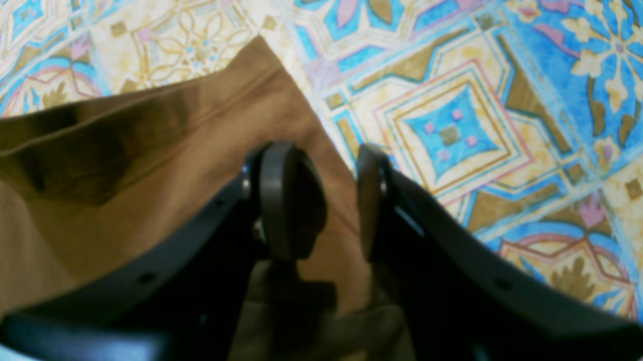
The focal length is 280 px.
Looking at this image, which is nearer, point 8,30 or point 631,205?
point 631,205

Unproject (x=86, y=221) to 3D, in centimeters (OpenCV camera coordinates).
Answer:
(-9.4, 1.6, 10.9)

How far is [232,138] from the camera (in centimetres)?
10.6

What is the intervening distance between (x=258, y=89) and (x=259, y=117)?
0.014m

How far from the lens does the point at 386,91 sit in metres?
0.110

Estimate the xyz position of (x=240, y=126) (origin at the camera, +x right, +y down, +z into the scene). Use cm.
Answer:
(-3.2, -2.1, 10.8)

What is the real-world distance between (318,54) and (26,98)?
0.138m

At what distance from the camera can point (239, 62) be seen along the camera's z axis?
0.384 feet

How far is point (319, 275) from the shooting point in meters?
0.095

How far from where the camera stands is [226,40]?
11.9cm

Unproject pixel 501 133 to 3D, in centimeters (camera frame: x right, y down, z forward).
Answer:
(6.8, -1.8, 10.4)

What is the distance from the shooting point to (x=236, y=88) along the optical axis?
115 millimetres

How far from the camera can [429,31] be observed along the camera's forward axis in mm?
110

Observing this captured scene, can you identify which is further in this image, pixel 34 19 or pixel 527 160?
pixel 34 19

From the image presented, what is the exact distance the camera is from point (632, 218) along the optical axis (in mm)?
99

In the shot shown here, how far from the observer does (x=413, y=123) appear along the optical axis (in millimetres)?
108

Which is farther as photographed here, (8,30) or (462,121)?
(8,30)

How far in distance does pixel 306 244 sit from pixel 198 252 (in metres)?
0.042

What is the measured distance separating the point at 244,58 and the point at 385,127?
0.217 feet

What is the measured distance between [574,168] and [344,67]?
3.75 inches

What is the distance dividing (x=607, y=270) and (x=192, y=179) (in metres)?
0.157
